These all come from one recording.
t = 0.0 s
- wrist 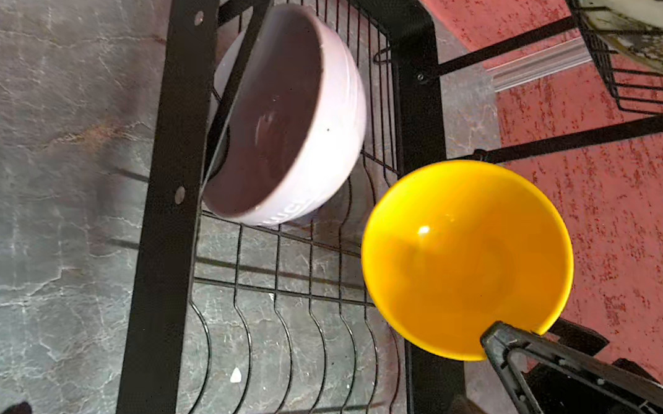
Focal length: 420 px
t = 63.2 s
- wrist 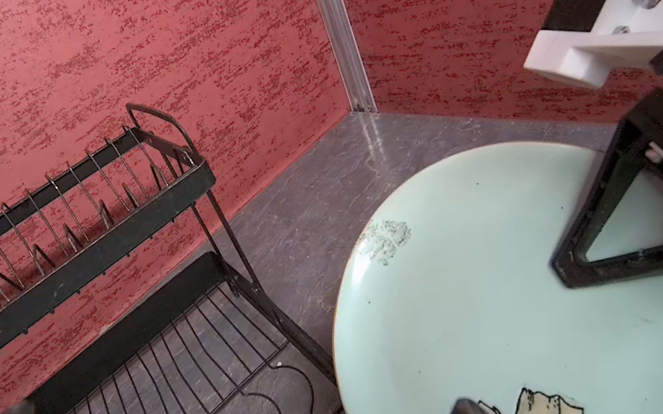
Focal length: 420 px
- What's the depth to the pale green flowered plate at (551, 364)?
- 23.5 cm
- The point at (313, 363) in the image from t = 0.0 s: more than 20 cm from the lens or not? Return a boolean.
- true
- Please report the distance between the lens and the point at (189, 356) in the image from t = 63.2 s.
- 45.6 cm
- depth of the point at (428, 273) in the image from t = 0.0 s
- 30.7 cm
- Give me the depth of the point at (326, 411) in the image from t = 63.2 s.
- 36.6 cm
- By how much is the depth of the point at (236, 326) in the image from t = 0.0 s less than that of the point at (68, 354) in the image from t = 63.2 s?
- 28.9 cm
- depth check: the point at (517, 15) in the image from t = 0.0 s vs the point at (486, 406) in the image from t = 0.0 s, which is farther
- the point at (517, 15) in the image from t = 0.0 s
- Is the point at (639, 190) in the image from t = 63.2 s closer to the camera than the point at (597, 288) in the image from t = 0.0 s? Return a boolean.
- true
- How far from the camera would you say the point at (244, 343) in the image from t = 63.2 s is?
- 44.7 cm
